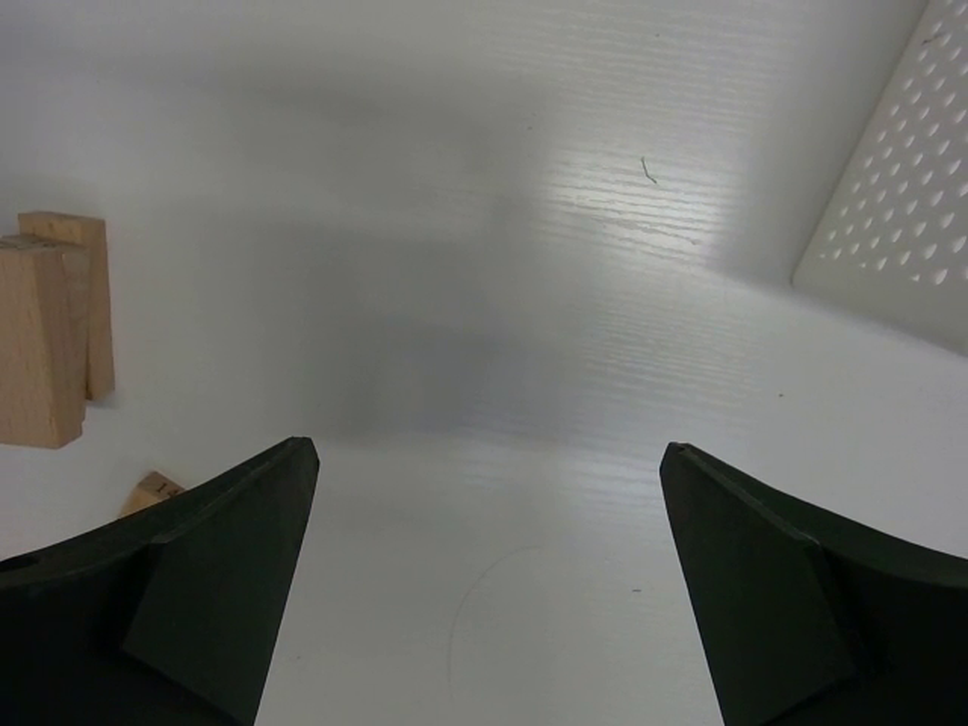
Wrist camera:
How deep is the white perforated tray at (908, 182) relative to the fingertips, in the gripper's pointing direction, in centimeters? Round it. Spell it out. eight centimetres
What left-right shift would put the TCP in line with the held block at (38, 356), in centimeters? Round it. Spell it out. left sixteen centimetres
Work out how far left or right the white perforated tray at (908, 182) is from the claw. Use centimeters. Round it. Spell it out. right thirteen centimetres
In gripper-forward terms, how far away is the held block at (38, 356) from the tips, in centimeters? Round it. Spell it out. six centimetres
